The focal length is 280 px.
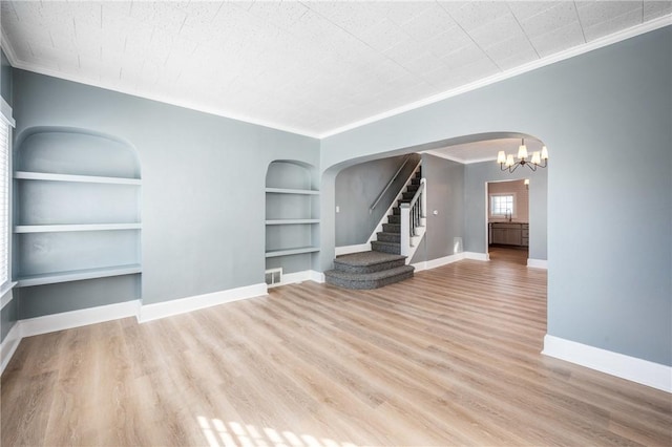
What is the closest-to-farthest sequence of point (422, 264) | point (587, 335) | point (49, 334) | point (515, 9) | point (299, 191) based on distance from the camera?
1. point (515, 9)
2. point (587, 335)
3. point (49, 334)
4. point (299, 191)
5. point (422, 264)

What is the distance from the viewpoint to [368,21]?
220 cm

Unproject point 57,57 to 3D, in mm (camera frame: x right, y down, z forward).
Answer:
(-2754, -1644, 2748)

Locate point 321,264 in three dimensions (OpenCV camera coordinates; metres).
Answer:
(-0.28, 0.83, 5.59)

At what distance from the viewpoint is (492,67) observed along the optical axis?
287 cm

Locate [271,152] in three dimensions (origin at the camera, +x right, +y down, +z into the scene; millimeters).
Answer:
(-1115, -1224, 4805)

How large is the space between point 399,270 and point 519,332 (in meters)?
2.62

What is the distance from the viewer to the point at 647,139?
7.32 feet

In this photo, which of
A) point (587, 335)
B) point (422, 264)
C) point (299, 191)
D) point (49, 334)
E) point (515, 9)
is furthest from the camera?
point (422, 264)

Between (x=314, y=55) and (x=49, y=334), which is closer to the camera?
(x=314, y=55)

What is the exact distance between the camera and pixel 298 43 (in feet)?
8.14

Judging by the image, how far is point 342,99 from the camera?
3709 millimetres

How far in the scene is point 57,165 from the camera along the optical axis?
3.31m

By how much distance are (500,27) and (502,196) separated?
35.5 ft

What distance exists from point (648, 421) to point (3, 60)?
19.4 ft

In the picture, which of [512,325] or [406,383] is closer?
[406,383]

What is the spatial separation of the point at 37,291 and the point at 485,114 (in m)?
5.47

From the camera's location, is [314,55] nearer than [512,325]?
Yes

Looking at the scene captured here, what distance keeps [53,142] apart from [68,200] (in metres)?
0.70

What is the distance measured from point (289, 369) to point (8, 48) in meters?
3.97

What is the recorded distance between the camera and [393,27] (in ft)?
7.48

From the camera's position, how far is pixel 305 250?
5.40 m

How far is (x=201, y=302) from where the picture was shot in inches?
160
